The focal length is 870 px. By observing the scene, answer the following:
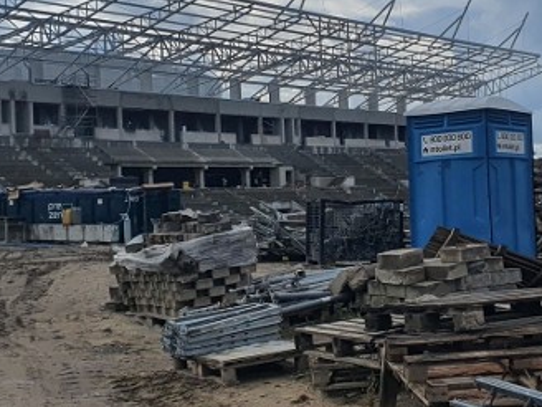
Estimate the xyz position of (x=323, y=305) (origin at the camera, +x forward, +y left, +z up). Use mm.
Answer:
(11669, -706, -1343)

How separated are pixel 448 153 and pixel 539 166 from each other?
514 inches

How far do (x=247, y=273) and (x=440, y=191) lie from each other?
3.46 metres

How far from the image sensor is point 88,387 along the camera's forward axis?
9669mm

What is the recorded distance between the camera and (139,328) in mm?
13489

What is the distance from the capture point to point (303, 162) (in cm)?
5774

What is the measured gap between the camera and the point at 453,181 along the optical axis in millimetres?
14243

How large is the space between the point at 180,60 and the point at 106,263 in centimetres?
2882

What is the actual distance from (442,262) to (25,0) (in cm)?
3352

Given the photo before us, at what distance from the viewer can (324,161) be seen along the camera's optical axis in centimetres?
5949

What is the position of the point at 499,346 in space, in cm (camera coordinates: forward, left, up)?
(768, -204, -127)

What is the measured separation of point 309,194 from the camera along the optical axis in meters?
46.3

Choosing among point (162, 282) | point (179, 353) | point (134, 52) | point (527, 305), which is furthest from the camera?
point (134, 52)

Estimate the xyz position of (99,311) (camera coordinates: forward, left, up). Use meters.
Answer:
(15.33, 2.86, -1.82)

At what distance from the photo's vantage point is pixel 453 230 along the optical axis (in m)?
11.1

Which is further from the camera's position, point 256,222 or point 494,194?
point 256,222

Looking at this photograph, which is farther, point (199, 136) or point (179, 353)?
point (199, 136)

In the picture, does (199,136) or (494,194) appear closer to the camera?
(494,194)

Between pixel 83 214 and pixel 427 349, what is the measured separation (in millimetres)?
25693

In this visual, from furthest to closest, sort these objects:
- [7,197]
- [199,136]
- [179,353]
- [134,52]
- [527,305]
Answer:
[199,136], [134,52], [7,197], [179,353], [527,305]

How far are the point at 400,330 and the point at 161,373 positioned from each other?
3095 mm

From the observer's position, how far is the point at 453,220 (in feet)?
46.5

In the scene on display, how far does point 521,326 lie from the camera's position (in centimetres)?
797
